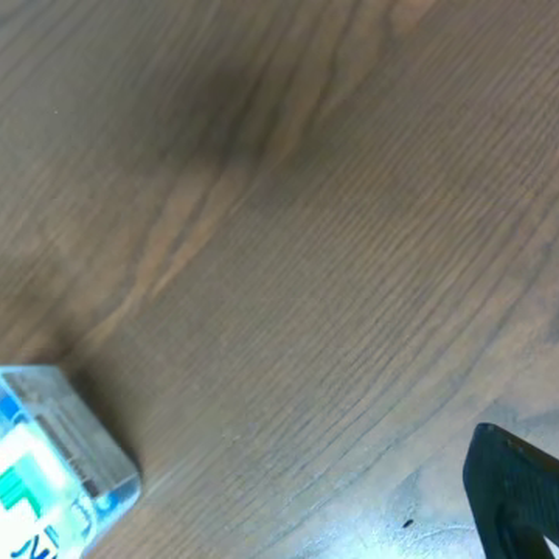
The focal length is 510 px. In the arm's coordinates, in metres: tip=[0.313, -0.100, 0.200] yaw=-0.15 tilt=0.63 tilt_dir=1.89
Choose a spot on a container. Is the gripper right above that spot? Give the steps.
Container: pixel (53, 483)
Spot straight below the gripper: (329, 380)
Offset right in the image ≈ -0.142 m
Offset up in the image ≈ -0.055 m
Image right, in the arm's axes = (cos(yaw), sin(yaw)) = (cos(-0.15), sin(-0.15)) = (0.989, -0.149)
Image up, in the arm's axes = (-sin(yaw), cos(yaw)) = (0.149, 0.989)
Move = offset right × image right + offset up × image up = -0.142 × (0.989, -0.149) + (-0.055) × (0.149, 0.989) = (-0.149, -0.033) m
Target = tip + move = (0.313, -0.100) + (-0.149, -0.033) = (0.164, -0.133) m
Length of the move = √((-0.149)² + (-0.033)²) = 0.153 m
Lined up (within 0.02 m)? 0.153 ≥ 0.02, so no
